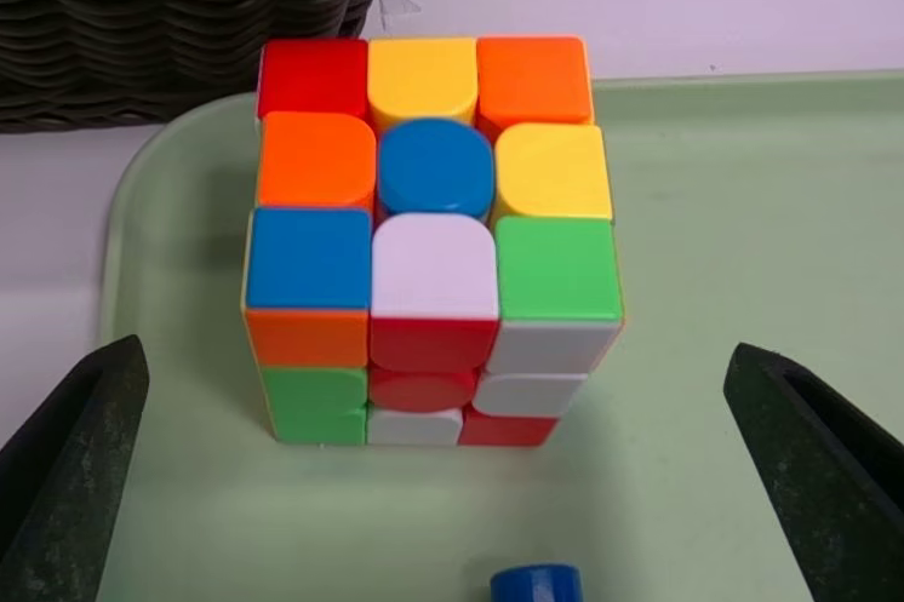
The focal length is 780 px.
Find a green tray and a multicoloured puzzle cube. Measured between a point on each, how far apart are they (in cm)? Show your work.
Green tray: pixel (884, 223), depth ≈ 18.9 cm
Multicoloured puzzle cube: pixel (430, 296), depth ≈ 11.3 cm
Gap in the image plane ≈ 12.0 cm
Depth gap = 18.9 - 11.3 = 7.6 cm
Total distance = sqrt(gap in the image plane^2 + depth gap^2) = sqrt(12.0^2 + 7.6^2) = 14.2 cm
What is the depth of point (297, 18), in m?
0.16
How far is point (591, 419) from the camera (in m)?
0.17
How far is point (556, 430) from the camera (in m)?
0.17
